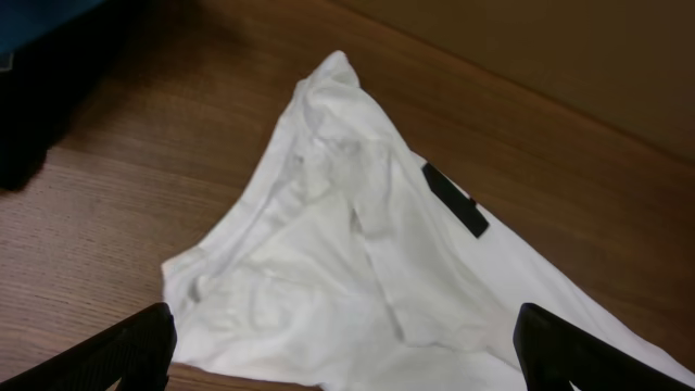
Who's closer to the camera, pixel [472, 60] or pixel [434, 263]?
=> Pixel [434, 263] is nearer.
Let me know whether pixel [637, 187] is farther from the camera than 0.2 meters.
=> yes
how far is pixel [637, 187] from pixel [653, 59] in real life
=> ~0.158 meters
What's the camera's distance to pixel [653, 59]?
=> Maybe 0.369 meters.
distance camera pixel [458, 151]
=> The depth is 0.368 meters.
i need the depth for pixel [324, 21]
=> Around 0.371 meters.
